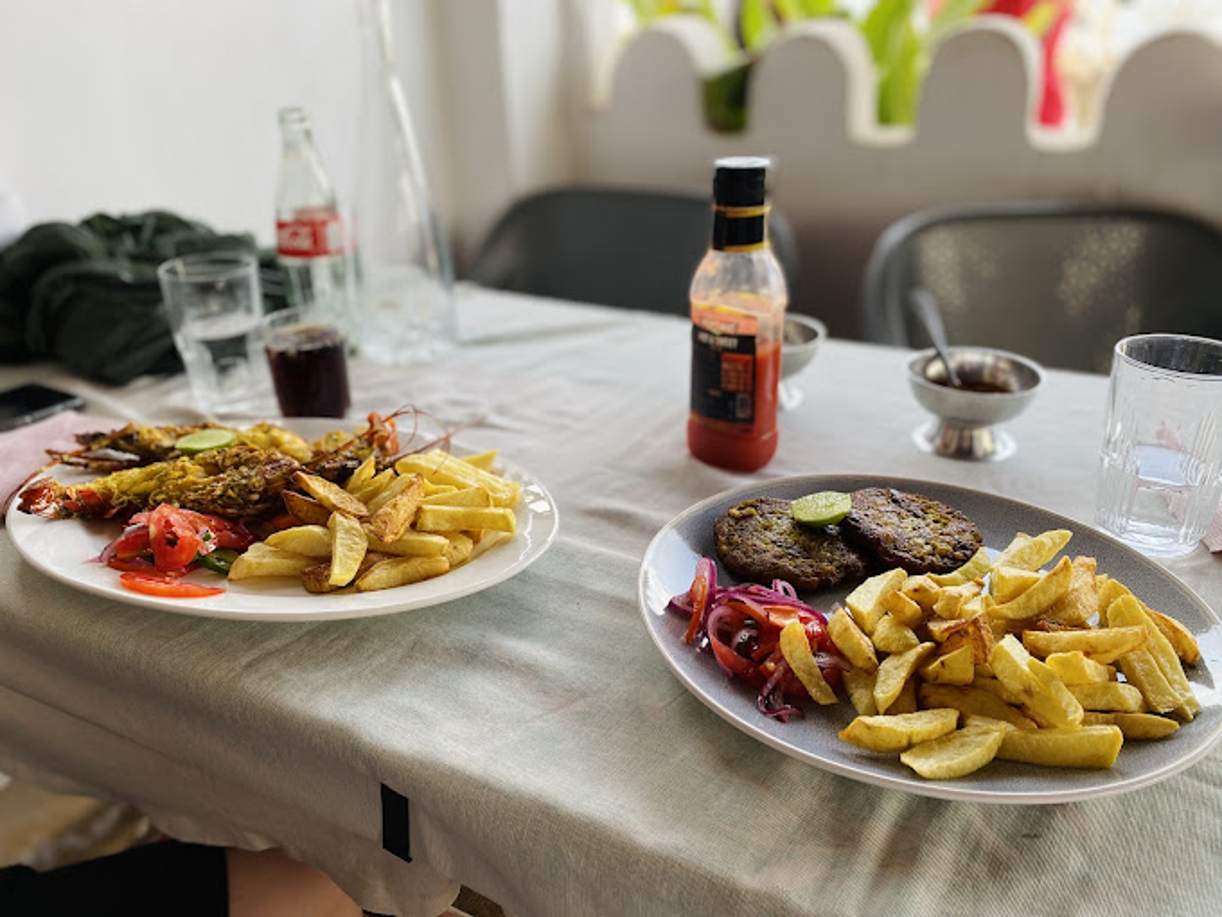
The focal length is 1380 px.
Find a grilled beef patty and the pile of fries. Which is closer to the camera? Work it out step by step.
Grilled beef patty: pixel (782, 547), depth ≈ 71.8 cm
Pile of fries: pixel (1009, 664), depth ≈ 59.0 cm
Compare the depths: 59.0 < 71.8
Closer: pile of fries
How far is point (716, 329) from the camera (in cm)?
82.1
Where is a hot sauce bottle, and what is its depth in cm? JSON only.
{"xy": [735, 326], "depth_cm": 81.3}
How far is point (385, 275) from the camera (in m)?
1.128
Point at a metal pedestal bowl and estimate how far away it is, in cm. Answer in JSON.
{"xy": [973, 401], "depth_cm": 86.1}
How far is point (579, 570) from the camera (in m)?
0.755
